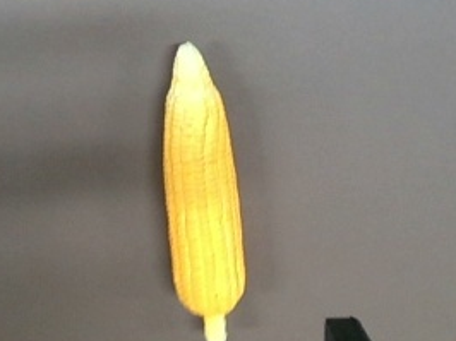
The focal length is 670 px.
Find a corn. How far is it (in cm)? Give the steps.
Location: (204, 197)
Edge pixels: (165, 199), (238, 192)
Size in the image = sqrt((238 - 165)^2 + (199 - 192)^2) = 73 px
Physical size: about 4.8 cm
Depth = focal length * physical size / size in the image = 670 * 4.8 / 73 = 44.1 cm
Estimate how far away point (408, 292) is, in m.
0.474
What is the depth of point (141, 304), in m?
0.488
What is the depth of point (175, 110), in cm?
42.3
